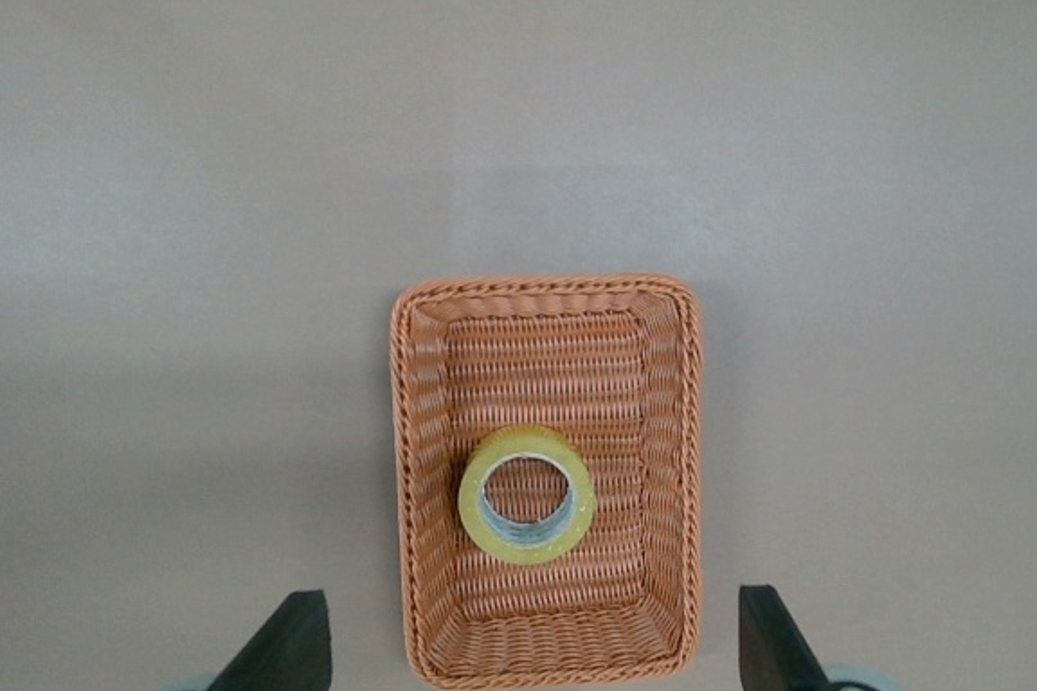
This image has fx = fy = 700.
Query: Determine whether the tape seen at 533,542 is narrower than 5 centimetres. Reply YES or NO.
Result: NO
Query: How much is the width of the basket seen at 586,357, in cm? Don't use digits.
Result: twenty-four centimetres
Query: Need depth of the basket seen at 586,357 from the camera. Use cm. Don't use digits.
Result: sixty-one centimetres
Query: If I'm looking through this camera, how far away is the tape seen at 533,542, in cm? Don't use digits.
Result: fifty-nine centimetres
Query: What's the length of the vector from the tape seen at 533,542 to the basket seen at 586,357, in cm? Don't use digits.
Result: sixteen centimetres
